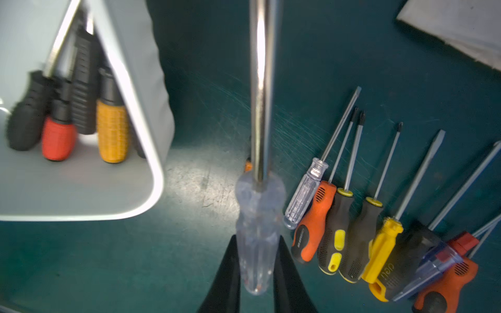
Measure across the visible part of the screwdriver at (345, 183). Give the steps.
Real span ≈ 15.4 cm
Endpoints: (325, 273), (362, 111)
Span in pixels = sqrt((362 - 325)^2 + (273 - 111)^2) = 166 px
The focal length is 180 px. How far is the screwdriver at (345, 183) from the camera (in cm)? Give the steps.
Distance from the camera = focal length * real span / span in pixels = 180 * 15.4 / 166 = 16.7 cm
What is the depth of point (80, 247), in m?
0.22
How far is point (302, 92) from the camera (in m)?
0.16
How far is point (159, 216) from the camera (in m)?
0.20
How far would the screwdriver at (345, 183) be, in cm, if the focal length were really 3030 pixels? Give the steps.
Distance from the camera = focal length * real span / span in pixels = 3030 * 15.4 / 166 = 281.1 cm
